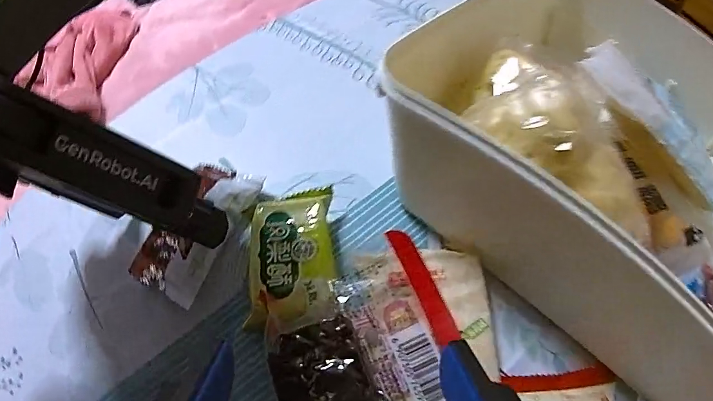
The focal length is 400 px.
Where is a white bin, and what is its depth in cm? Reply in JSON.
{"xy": [480, 195], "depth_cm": 14.5}
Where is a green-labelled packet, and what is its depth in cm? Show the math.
Location: (294, 267)
Edge pixels: (249, 260), (334, 254)
Size in pixels = √((334 − 249)² + (260 − 254)²) = 85 px
Actual size ≈ 4.2 cm
Depth = focal length × actual size / size in pixels = 400 × 4.2 / 85 = 19.8 cm
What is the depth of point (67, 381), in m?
0.186
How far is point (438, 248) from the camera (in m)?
0.205
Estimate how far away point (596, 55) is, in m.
0.171
